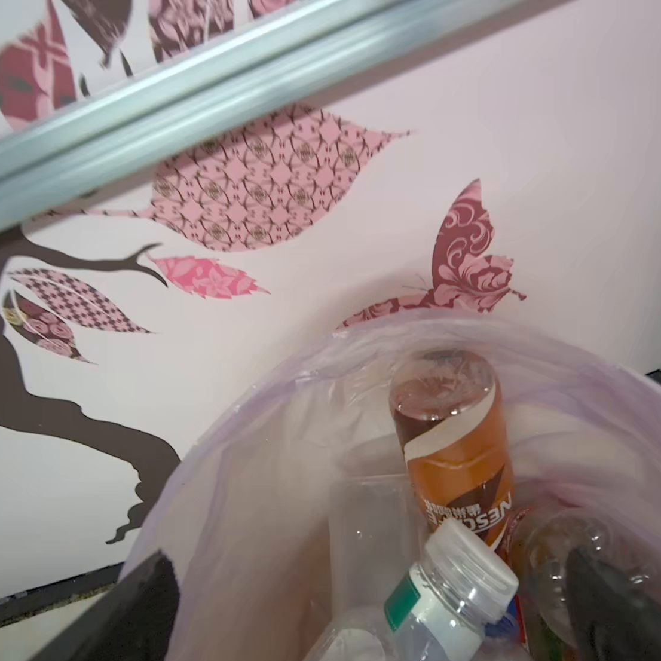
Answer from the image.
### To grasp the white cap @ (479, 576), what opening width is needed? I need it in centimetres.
2.2 centimetres

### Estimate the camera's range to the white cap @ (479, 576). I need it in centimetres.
17.0 centimetres

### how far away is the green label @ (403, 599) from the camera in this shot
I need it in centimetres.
17.9 centimetres

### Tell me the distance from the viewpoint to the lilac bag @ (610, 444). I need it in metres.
0.198 metres

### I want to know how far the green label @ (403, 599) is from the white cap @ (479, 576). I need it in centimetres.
3.5 centimetres

